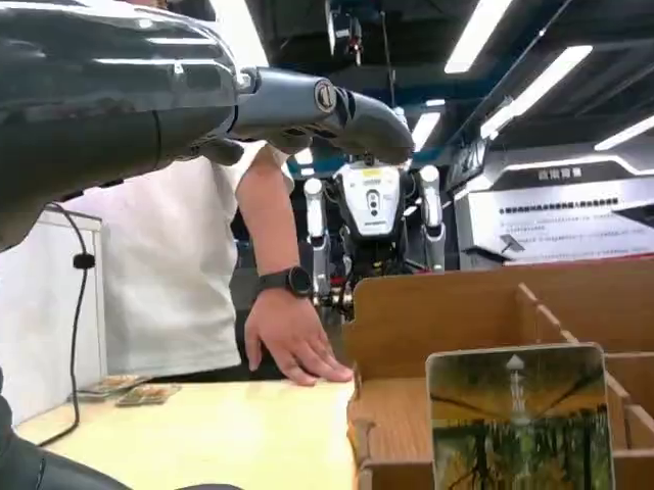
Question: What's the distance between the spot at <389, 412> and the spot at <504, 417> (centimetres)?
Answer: ~10.1 cm

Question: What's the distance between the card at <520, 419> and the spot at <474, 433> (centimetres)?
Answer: ~1.5 cm

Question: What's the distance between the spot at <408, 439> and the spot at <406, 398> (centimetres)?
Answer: ~3.4 cm

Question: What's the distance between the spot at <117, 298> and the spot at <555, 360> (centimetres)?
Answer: ~67.1 cm

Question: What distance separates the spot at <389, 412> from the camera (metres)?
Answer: ~0.235 m

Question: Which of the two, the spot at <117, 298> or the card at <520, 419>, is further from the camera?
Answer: The spot at <117, 298>

